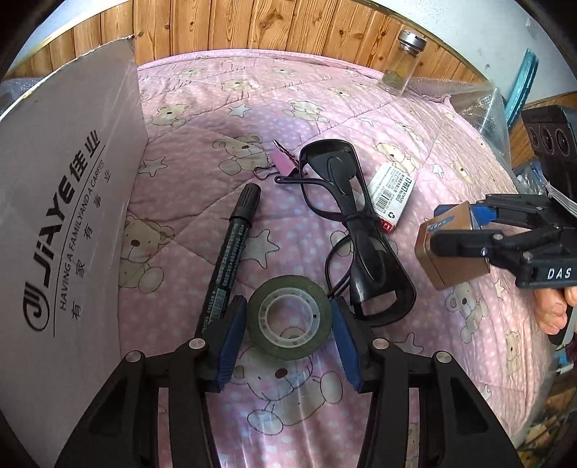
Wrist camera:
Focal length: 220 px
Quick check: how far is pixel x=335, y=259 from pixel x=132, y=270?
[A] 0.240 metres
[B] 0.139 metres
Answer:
[B] 0.139 metres
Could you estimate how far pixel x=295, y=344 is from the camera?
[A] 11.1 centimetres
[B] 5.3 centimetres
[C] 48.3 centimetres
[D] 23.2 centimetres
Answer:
[A] 11.1 centimetres
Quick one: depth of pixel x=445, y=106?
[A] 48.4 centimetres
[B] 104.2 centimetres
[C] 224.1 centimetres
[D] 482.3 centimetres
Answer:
[A] 48.4 centimetres
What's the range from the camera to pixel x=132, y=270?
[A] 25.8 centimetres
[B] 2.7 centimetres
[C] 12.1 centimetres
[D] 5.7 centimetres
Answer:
[C] 12.1 centimetres
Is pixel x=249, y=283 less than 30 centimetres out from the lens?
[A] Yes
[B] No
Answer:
[A] Yes
